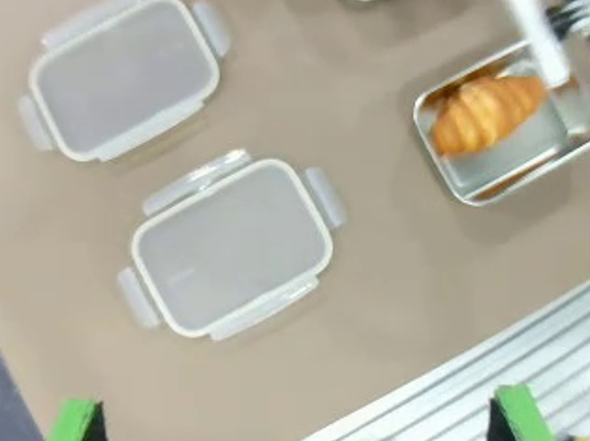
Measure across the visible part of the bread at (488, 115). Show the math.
True span ~ 6.8 cm
Edge pixels: (466, 83), (503, 137)
Span in pixels = sqrt((503 - 466)**2 + (137 - 83)**2) = 65 px
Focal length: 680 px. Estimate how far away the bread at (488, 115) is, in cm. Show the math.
Distance = focal length * true span / span in pixels = 680 * 6.8 / 65 = 71.1 cm
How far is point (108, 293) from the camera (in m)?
0.68
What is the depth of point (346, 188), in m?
0.70
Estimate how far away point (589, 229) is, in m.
0.71
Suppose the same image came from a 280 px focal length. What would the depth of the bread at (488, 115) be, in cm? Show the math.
Distance = focal length * true span / span in pixels = 280 * 6.8 / 65 = 29.3 cm
